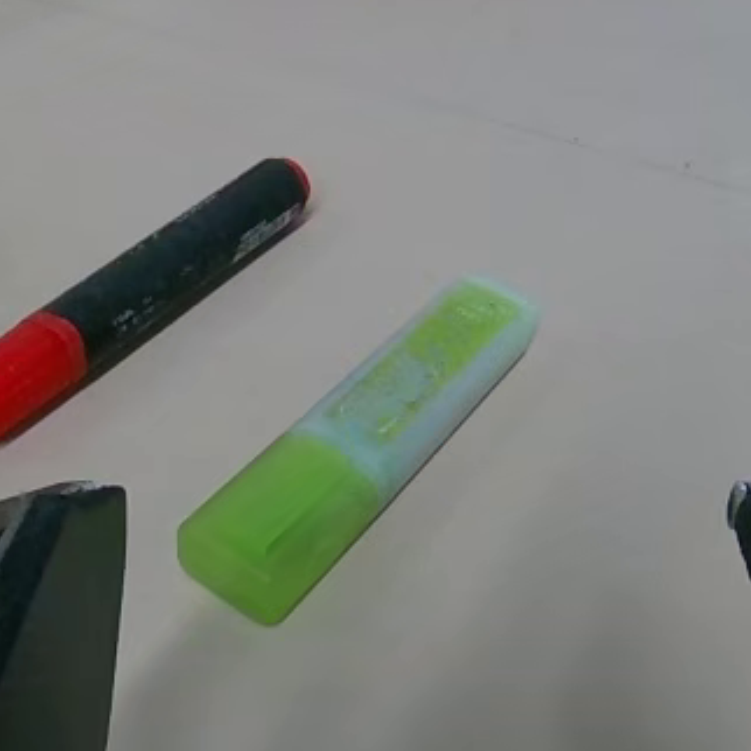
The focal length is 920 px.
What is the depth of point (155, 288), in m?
0.209
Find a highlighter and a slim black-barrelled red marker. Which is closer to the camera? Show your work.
Highlighter: at (260, 544), depth ≈ 16.3 cm
Slim black-barrelled red marker: at (64, 346), depth ≈ 19.0 cm
Depths: 16.3 < 19.0
Answer: highlighter
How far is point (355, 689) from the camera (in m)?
0.151
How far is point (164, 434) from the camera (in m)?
0.192
